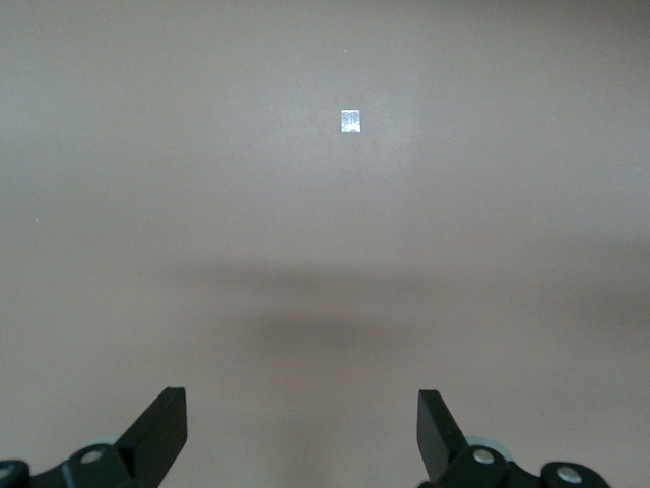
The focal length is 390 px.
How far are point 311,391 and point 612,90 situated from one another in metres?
0.611

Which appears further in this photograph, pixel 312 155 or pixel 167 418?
pixel 312 155

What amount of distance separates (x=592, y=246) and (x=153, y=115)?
656 millimetres

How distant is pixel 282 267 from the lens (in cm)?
58.1

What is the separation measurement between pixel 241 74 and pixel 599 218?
0.547 metres

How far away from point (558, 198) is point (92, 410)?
2.569ft

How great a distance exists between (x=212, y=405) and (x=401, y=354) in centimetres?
30.9

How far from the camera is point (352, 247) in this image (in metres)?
0.575

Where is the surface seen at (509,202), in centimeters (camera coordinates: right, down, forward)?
(26.0, -6.5, 56.2)

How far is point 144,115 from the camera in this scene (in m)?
0.544

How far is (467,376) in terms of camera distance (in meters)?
0.609

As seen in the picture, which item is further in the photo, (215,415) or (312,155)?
(215,415)

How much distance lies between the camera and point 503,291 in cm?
58.5

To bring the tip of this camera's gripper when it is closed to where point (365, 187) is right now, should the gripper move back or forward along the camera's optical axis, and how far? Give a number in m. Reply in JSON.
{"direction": "forward", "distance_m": 0.395}

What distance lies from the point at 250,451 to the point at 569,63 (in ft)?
2.443

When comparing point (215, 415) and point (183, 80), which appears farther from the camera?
point (215, 415)

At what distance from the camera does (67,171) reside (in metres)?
0.559

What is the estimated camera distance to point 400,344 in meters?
0.601

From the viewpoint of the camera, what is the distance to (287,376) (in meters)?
0.612

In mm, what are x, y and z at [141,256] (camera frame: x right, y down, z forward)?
(-276, 12, 581)

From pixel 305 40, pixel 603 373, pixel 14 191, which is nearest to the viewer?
pixel 305 40

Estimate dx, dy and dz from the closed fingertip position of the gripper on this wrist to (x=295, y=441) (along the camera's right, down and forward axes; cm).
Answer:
(-4.3, 25.0, 46.9)

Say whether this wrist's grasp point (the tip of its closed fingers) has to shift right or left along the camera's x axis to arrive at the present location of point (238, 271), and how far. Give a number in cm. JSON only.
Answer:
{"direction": "left", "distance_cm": 12.3}

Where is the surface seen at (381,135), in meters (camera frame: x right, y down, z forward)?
(0.074, -0.156, 0.547)

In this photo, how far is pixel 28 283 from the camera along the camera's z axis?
0.589 meters

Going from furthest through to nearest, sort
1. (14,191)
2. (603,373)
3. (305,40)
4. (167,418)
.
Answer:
1. (603,373)
2. (14,191)
3. (305,40)
4. (167,418)

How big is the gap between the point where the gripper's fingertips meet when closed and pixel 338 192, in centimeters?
42.2
